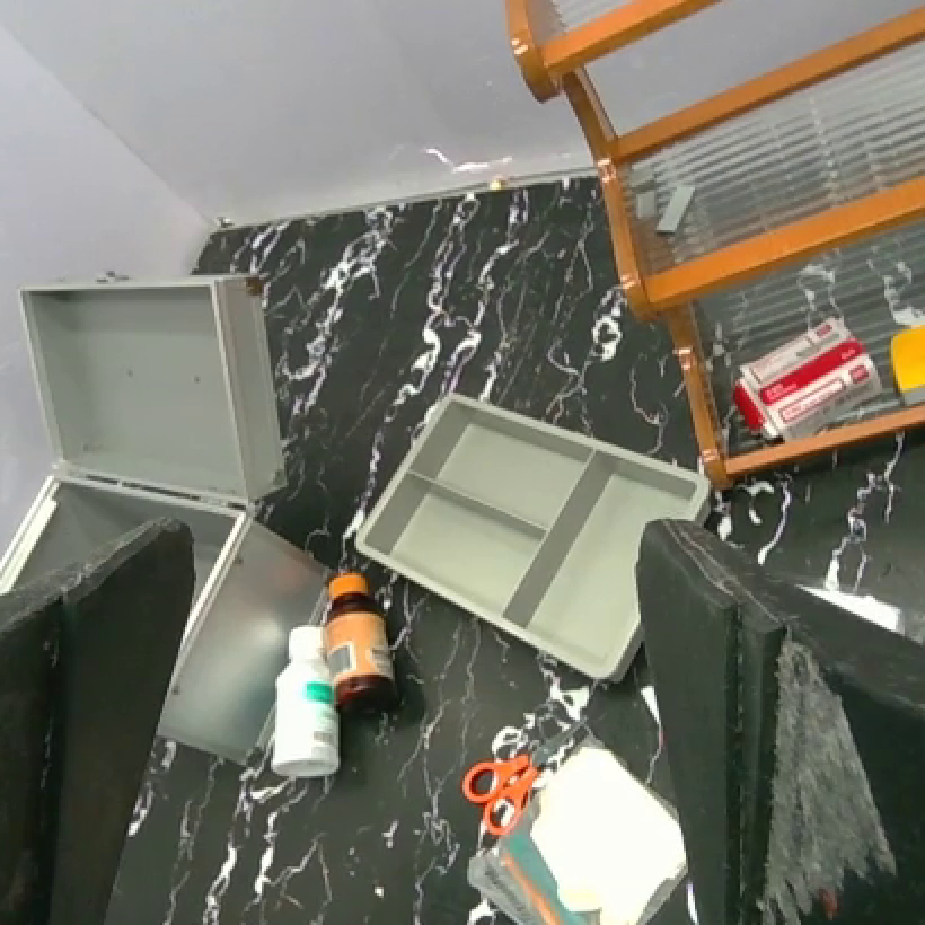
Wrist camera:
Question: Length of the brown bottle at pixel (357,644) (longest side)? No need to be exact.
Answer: 101 mm.

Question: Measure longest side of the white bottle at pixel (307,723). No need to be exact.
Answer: 103 mm.

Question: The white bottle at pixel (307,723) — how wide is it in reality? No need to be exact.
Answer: 39 mm.

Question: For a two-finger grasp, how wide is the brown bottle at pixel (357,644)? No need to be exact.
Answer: 41 mm.

